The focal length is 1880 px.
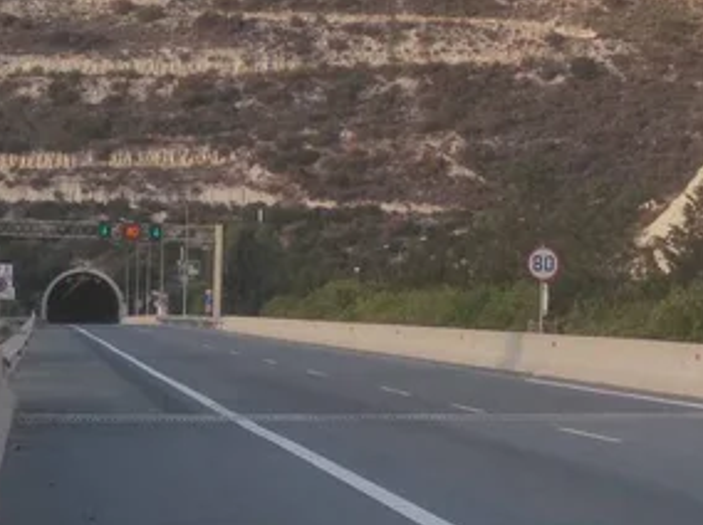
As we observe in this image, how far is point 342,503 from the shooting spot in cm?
1626

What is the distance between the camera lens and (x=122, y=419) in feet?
88.1

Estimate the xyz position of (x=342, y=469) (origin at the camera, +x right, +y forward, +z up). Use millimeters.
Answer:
(-89, 19401, -2132)

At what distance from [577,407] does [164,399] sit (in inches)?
272

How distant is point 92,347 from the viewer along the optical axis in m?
59.2

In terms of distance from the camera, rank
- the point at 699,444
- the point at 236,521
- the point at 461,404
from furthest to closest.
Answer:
the point at 461,404, the point at 699,444, the point at 236,521

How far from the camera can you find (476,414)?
28081 millimetres

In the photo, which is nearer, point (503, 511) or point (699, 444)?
point (503, 511)

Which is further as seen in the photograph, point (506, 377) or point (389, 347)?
point (389, 347)

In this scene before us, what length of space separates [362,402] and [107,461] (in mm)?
11130

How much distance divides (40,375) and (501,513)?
1020 inches

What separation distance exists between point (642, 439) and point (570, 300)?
110ft

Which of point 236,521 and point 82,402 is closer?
point 236,521

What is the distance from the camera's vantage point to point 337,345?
6793 cm

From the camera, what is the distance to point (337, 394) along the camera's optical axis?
33.4 metres

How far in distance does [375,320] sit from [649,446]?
171ft

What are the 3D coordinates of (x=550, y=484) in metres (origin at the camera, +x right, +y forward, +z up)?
(1.91, 17.94, -2.12)

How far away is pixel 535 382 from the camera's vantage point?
39.2m

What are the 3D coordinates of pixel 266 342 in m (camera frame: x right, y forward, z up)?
(-3.14, 69.32, -2.96)

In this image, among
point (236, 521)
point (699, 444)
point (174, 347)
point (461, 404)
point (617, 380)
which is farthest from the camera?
point (174, 347)

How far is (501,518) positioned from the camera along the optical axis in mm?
15244

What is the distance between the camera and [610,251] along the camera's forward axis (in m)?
59.0

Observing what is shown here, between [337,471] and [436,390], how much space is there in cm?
1672
